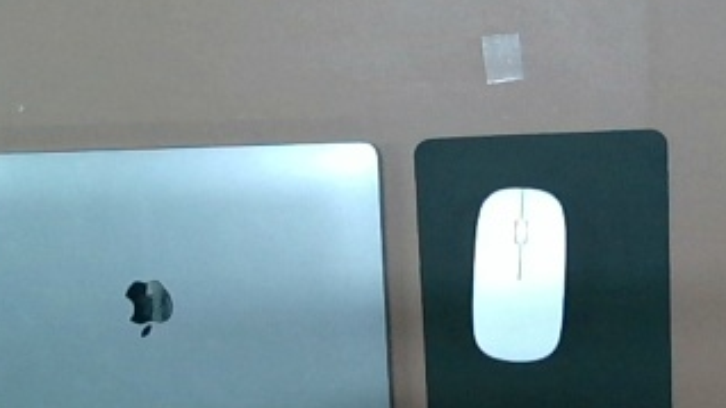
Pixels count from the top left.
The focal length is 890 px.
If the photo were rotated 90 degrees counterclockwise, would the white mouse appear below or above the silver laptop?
above
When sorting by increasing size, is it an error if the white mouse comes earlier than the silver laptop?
no
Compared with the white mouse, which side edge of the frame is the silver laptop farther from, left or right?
right
